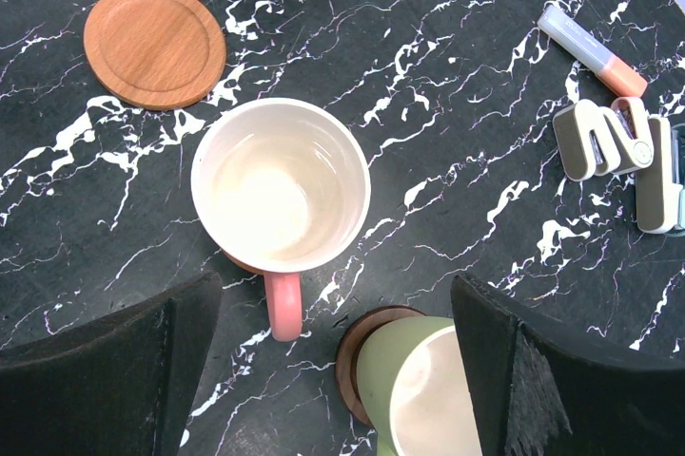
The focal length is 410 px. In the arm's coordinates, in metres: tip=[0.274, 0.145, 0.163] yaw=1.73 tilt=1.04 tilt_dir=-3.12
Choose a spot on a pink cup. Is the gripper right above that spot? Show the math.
Pink cup: at (280, 170)
Spot straight below the gripper: (292, 287)
Offset right in the image ≈ -0.012 m
Offset up in the image ≈ 0.078 m
Image right, in the arm's axes = (cos(yaw), sin(yaw)) = (cos(1.73), sin(1.73)) = (-0.159, 0.987)
Image up, in the arm's axes = (-sin(yaw), cos(yaw)) = (-0.987, -0.159)
Move = offset right * image right + offset up * image up = -0.012 * (-0.159, 0.987) + 0.078 * (-0.987, -0.159) = (-0.075, -0.024) m
Target = tip + move = (0.274, 0.145) + (-0.075, -0.024) = (0.199, 0.121) m
Distance to move = sqrt((-0.075)^2 + (-0.024)^2) = 0.079 m
Lined up (within 0.02 m)? 0.079 >= 0.02, so no
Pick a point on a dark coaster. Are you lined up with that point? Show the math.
Dark coaster: at (383, 313)
Spot straight below the gripper: (292, 287)
Offset right in the image ≈ 0.066 m
Offset up in the image ≈ -0.019 m
Image right, in the arm's axes = (cos(yaw), sin(yaw)) = (cos(1.73), sin(1.73)) = (-0.159, 0.987)
Image up, in the arm's axes = (-sin(yaw), cos(yaw)) = (-0.987, -0.159)
Move = offset right * image right + offset up * image up = 0.066 * (-0.159, 0.987) + (-0.019) * (-0.987, -0.159) = (0.008, 0.068) m
Target = tip + move = (0.274, 0.145) + (0.008, 0.068) = (0.282, 0.213) m
Distance to move = sqrt(0.008^2 + 0.068^2) = 0.068 m
Lined up (within 0.02 m)? 0.068 >= 0.02, so no
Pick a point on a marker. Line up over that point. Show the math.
Marker: at (566, 32)
Spot straight below the gripper: (292, 287)
Offset right in the image ≈ 0.237 m
Offset up in the image ≈ 0.224 m
Image right, in the arm's axes = (cos(yaw), sin(yaw)) = (cos(1.73), sin(1.73)) = (-0.159, 0.987)
Image up, in the arm's axes = (-sin(yaw), cos(yaw)) = (-0.987, -0.159)
Move = offset right * image right + offset up * image up = 0.237 * (-0.159, 0.987) + 0.224 * (-0.987, -0.159) = (-0.259, 0.198) m
Target = tip + move = (0.274, 0.145) + (-0.259, 0.198) = (0.015, 0.343) m
Distance to move = sqrt((-0.259)^2 + 0.198^2) = 0.326 m
Lined up to begin with (within 0.02 m)? 0.326 >= 0.02, so no
